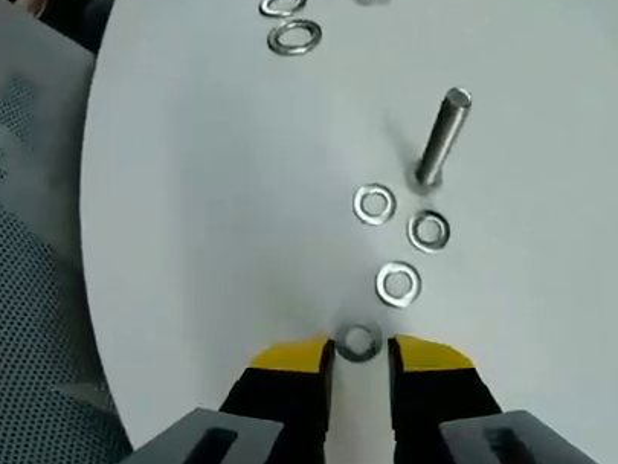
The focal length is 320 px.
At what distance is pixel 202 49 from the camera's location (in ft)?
0.62

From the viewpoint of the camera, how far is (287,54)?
177mm

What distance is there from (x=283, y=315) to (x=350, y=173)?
72mm

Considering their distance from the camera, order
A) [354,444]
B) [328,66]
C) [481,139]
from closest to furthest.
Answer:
1. [354,444]
2. [481,139]
3. [328,66]

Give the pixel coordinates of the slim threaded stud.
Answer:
[443, 138]

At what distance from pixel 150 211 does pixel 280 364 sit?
0.11 metres

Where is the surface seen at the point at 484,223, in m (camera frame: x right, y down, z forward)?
(0.080, -0.002, 0.133)

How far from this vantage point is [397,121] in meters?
0.15

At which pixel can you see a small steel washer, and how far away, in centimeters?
(359,344), 12.7 centimeters

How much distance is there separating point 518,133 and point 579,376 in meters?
0.14

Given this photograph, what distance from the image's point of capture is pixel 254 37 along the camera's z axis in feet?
0.61

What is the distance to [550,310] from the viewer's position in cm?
11.6

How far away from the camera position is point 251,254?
145 millimetres

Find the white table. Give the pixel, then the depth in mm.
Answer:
(601,212), 122 mm

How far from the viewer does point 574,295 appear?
0.378 ft

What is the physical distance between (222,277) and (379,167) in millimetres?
90

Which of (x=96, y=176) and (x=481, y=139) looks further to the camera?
(x=96, y=176)

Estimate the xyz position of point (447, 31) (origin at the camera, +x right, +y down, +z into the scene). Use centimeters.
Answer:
(9.0, -13.2, 16.8)

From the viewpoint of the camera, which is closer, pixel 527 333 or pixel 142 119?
pixel 527 333

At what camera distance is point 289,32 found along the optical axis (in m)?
0.18
